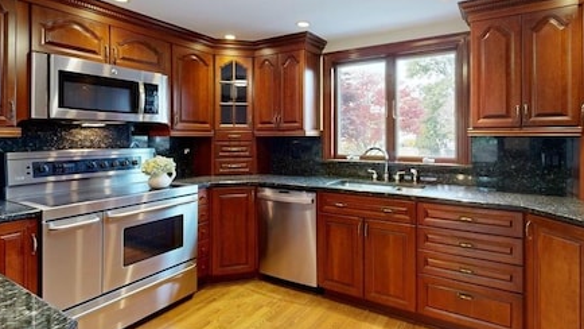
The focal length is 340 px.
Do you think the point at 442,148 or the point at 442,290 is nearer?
the point at 442,290

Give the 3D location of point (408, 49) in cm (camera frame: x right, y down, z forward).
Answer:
(107, -105, 290)

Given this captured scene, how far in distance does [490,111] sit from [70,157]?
3.10m

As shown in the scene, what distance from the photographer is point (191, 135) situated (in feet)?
10.6

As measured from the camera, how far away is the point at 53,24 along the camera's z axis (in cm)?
229

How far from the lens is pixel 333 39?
10.8 ft

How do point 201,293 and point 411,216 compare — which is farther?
point 201,293

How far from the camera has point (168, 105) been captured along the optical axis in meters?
3.02

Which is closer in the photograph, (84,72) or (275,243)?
(84,72)

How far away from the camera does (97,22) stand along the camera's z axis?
2.52 metres

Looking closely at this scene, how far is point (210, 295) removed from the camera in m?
2.99

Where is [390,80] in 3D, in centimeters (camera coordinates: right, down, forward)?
(94, -80, 306)

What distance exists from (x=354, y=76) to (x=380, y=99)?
0.37 m

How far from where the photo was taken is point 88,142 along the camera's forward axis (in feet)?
9.24

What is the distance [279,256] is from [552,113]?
2358 millimetres

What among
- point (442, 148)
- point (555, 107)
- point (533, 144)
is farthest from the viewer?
point (442, 148)

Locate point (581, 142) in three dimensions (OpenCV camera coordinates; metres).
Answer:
(1.86, -0.14, 2.02)

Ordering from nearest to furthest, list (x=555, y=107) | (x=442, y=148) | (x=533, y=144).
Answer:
(x=555, y=107), (x=533, y=144), (x=442, y=148)

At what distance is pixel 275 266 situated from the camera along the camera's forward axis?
3122 mm

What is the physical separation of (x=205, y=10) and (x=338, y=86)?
1.47 metres

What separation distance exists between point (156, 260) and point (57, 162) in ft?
3.32

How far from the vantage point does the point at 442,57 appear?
2795 mm

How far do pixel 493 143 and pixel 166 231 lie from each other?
2.64m
